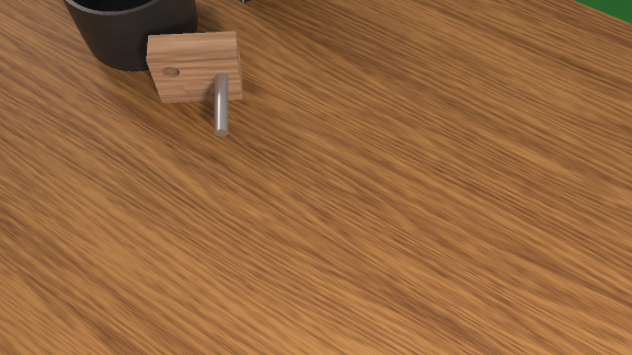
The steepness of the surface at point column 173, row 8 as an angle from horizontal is 90°.
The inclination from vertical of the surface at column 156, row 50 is 90°.
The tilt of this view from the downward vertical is 25°.
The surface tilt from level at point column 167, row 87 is 90°.
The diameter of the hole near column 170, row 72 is 0.02 m.
